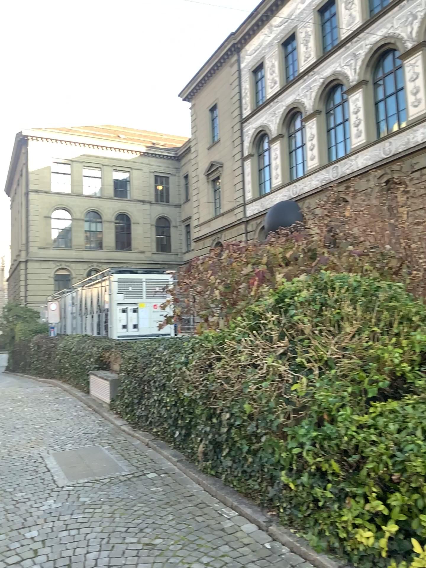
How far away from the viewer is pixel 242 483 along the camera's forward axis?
13.7 ft

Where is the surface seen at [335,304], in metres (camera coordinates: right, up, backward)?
(1.04, -0.22, -4.00)

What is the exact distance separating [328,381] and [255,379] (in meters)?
0.85

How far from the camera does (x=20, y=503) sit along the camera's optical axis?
168 inches

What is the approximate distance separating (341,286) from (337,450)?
146 centimetres

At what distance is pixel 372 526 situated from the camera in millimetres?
2881

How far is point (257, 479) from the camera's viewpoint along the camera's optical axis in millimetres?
3975

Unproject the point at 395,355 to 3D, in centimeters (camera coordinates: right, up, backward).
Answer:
(130, -55, -336)

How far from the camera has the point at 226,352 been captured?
186 inches

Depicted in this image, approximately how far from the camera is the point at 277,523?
11.8 feet

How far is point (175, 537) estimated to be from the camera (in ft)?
11.7

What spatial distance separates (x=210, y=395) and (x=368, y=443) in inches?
86.9

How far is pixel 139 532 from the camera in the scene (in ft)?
12.0

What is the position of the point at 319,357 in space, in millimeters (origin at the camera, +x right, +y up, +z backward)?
(869, -642, -3814)

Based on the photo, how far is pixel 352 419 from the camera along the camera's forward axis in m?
3.21
